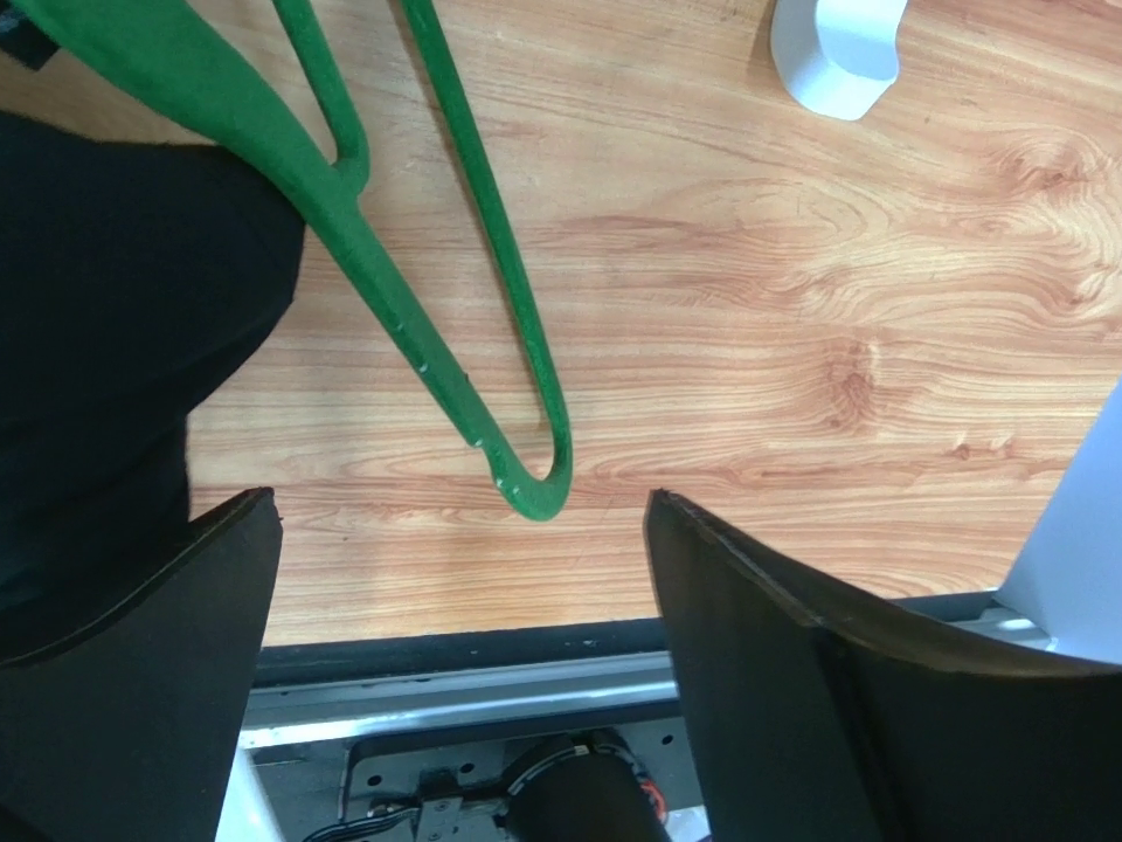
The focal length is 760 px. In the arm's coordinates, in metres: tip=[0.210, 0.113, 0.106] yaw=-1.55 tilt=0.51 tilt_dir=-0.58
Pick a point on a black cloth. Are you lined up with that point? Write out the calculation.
Black cloth: pixel (11, 282)
Going straight down, the gripper lands at: (371, 340)
Offset right in the picture: about -0.062 m
Offset up in the picture: about 0.057 m
Picture right, in the arm's axes = (cos(yaw), sin(yaw)) = (cos(-1.55), sin(-1.55)) = (0.021, -1.000)
Picture up, in the arm's axes = (-sin(yaw), cos(yaw)) = (1.000, 0.021)
Move = offset right * picture right + offset up * picture up = -0.062 * (0.021, -1.000) + 0.057 * (1.000, 0.021) = (0.056, 0.063) m
Goal = tip + move = (0.210, 0.113) + (0.056, 0.063) = (0.266, 0.176) m
Distance to move = sqrt(0.056^2 + 0.063^2) = 0.084 m
Lined up (within 0.02 m)? 0.084 >= 0.02, so no
